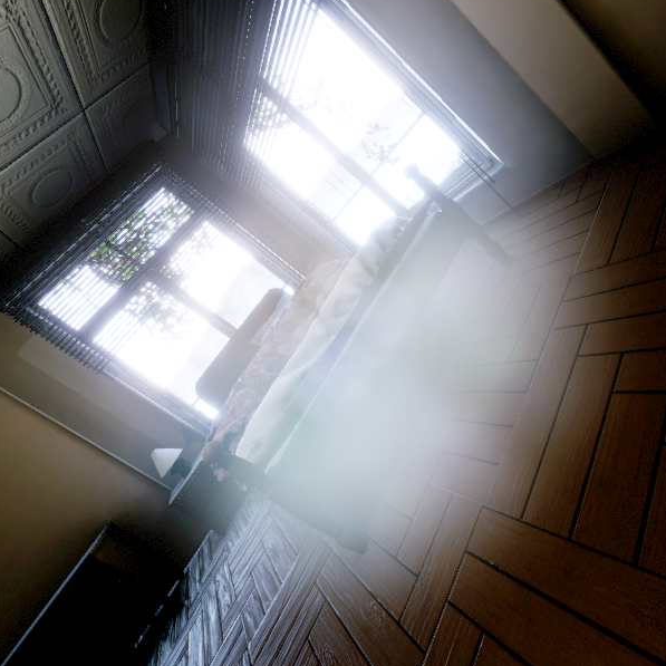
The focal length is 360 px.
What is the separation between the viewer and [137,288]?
139 inches

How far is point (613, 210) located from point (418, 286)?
879mm

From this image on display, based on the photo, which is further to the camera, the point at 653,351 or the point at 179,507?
the point at 179,507

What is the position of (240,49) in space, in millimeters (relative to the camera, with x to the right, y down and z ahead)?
(-594, -1826, 2249)

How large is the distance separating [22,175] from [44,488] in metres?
2.47

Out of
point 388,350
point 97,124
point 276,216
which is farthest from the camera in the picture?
point 276,216

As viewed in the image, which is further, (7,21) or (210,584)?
(210,584)

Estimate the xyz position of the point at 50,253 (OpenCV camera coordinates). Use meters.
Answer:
(-2.44, -0.69, 3.08)

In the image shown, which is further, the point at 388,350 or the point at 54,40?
the point at 54,40

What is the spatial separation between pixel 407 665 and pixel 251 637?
1.08 m

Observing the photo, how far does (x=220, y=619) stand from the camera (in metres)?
2.13

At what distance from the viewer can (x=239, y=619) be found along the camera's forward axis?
196cm

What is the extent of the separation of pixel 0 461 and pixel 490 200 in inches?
170

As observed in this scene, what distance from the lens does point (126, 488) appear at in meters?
3.24

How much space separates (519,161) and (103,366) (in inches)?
138

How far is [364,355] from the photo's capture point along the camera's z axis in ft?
5.37

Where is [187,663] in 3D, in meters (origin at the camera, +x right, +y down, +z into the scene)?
(-0.84, 1.91, 2.13)

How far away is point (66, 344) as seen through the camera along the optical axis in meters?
3.05

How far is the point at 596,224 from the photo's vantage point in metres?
1.56

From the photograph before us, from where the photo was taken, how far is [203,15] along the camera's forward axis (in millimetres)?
2258

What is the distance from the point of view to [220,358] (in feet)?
11.8

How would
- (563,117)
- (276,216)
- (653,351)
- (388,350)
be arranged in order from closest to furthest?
(653,351), (388,350), (563,117), (276,216)

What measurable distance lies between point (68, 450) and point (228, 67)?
3.34 metres
